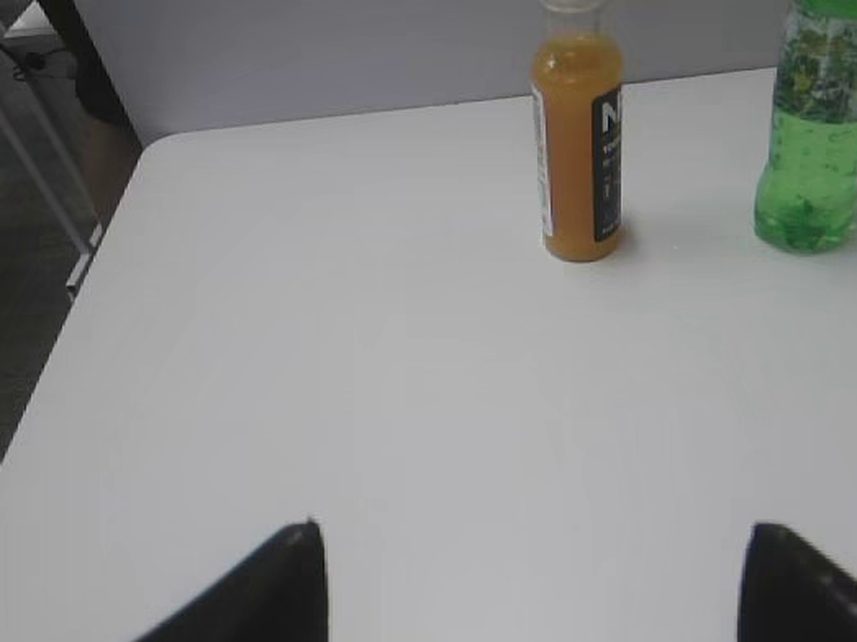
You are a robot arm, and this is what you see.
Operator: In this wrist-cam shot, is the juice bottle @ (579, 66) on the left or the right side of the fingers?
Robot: right
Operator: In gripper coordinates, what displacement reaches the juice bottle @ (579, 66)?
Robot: right 1.1 in, up 2.9 in, forward 12.9 in
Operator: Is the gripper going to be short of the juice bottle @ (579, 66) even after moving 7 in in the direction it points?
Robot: yes
